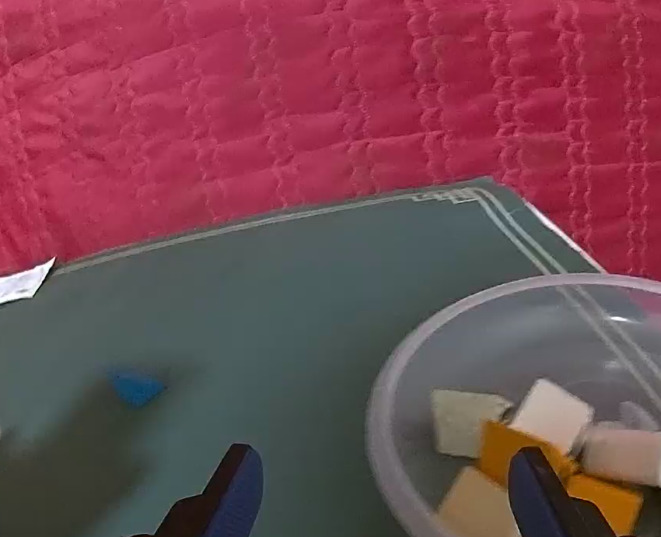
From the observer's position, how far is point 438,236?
45.7 centimetres

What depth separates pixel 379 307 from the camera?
35.8 cm

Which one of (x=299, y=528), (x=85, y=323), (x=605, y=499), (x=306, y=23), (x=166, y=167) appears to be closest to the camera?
(x=605, y=499)

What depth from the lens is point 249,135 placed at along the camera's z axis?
60.5 centimetres

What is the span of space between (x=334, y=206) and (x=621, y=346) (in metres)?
0.404

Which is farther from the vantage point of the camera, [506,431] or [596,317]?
[596,317]

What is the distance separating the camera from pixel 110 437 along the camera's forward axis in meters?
0.272

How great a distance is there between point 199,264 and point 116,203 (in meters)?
0.226

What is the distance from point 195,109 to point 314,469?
0.512m

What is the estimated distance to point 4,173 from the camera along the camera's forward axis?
0.616 metres

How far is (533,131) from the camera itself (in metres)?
0.583

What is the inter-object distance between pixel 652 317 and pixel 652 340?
15 millimetres

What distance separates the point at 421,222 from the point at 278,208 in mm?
218

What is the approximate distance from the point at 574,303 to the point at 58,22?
0.714m

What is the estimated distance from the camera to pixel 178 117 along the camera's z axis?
0.596 m

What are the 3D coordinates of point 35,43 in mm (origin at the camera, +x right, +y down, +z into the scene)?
(-436, -338, 549)

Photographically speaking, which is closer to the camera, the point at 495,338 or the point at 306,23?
the point at 495,338

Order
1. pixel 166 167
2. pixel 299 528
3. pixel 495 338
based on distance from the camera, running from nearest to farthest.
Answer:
pixel 299 528 → pixel 495 338 → pixel 166 167

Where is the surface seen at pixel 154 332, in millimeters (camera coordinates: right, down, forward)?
(-152, 51, 390)

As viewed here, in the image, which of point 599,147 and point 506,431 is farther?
point 599,147

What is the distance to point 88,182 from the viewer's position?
0.624 meters

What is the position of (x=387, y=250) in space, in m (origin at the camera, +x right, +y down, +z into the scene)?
(0.053, -0.017, 0.449)

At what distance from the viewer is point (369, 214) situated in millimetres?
548
